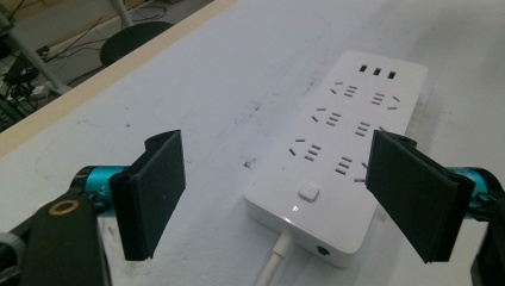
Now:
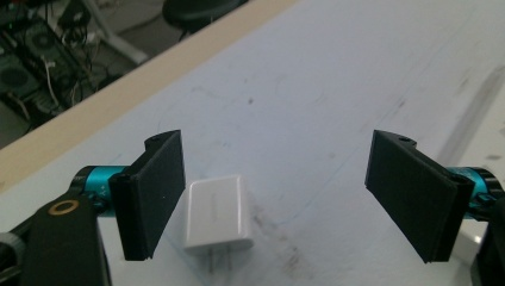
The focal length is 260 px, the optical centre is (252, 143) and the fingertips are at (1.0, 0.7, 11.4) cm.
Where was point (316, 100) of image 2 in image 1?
[184, 116]
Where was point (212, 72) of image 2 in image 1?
[100, 104]
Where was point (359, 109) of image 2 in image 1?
[219, 118]
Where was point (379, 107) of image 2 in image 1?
[236, 115]
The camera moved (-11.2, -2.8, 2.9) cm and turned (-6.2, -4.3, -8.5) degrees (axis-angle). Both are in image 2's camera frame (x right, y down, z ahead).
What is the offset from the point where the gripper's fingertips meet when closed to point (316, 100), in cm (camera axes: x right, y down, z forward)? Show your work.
In image 1: (184, 116)
Lens distortion: small
Without the rotation = (184, 116) rotated by (6.2, 4.3, 8.5) degrees = (210, 79)
Parallax in x = 210 - 316 = -106 px
Pixels from centre = 210 - 252 = -42 px
Depth = (focal length * move right - pixels from centre * move ahead) / parallax = (260 * (-11.2) - (-42) * 2.9) / (-106) = (-2912 - (-121.8)) / (-106) = -2790.2 / (-106) = 26.3 cm
Right of the camera = (x - centre x) * depth / focal length = (316 - 252) * 26.3 / 260 = 6.5 cm
Down from the camera = (y - centre y) * depth / focal length = (100 - 143) * 26.3 / 260 = -4.3 cm
Offset = (right, down, depth) - fingertips = (6.5, -4.3, 26.3) - (1.0, 0.7, 11.4) = (5.5, -5.0, 14.9) cm
If I closed now, would that point be between the fingertips? no
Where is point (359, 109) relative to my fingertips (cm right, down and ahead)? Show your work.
In image 1: (219, 118)
Lens distortion: small
Without the rotation = (219, 118) rotated by (6.2, 4.3, 8.5) degrees = (244, 86)
Parallax in x = 244 - 359 = -115 px
Pixels from centre = 244 - 252 = -8 px
Depth = (focal length * move right - pixels from centre * move ahead) / parallax = (260 * (-11.2) - (-8) * 2.9) / (-115) = (-2912 - (-23.2)) / (-115) = -2888.8 / (-115) = 25.1 cm
Right of the camera = (x - centre x) * depth / focal length = (359 - 252) * 25.1 / 260 = 10.3 cm
Down from the camera = (y - centre y) * depth / focal length = (109 - 143) * 25.1 / 260 = -3.3 cm
Offset = (right, down, depth) - fingertips = (10.3, -3.3, 25.1) - (1.0, 0.7, 11.4) = (9.3, -4.0, 13.7) cm
If I closed now, would that point be between the fingertips? no
